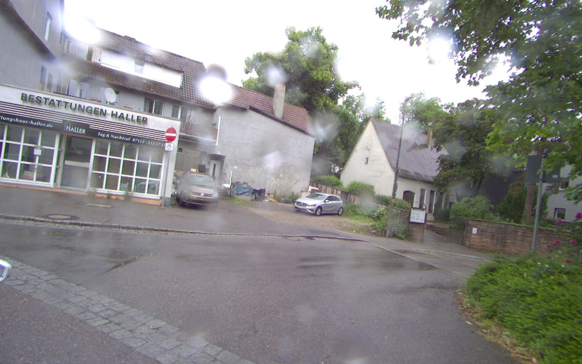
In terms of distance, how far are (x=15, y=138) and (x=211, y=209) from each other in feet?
26.7

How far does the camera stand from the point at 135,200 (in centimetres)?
1263

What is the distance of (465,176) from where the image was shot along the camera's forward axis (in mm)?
28762

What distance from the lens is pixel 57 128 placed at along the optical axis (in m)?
11.5

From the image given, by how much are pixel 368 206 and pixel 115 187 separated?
53.3 ft

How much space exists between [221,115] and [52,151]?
13.3 meters

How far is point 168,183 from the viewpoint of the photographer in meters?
13.5

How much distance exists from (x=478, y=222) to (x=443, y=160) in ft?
33.4

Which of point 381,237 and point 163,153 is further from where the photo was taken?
point 381,237

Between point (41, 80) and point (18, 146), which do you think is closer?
point (18, 146)

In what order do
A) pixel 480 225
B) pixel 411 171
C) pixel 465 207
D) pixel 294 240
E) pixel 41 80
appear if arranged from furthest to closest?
pixel 411 171 → pixel 465 207 → pixel 480 225 → pixel 41 80 → pixel 294 240

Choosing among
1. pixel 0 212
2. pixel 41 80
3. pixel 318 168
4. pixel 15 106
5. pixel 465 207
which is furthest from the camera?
pixel 318 168

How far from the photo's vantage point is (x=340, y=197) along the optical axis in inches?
856

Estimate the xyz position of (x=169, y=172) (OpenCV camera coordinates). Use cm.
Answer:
(-554, -76, 1354)

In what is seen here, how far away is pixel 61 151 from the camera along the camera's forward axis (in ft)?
39.5

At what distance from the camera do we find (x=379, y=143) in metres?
32.0

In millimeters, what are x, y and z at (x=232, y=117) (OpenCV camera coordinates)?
(-4916, -5717, 24611)

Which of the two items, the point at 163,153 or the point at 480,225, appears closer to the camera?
the point at 163,153

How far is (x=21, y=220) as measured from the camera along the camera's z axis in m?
6.68

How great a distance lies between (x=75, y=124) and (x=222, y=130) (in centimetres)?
1316

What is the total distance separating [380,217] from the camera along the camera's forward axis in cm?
1974

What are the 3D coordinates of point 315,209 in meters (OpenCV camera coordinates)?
(1.49, 1.18, 19.26)

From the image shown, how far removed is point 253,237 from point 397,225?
1153 centimetres
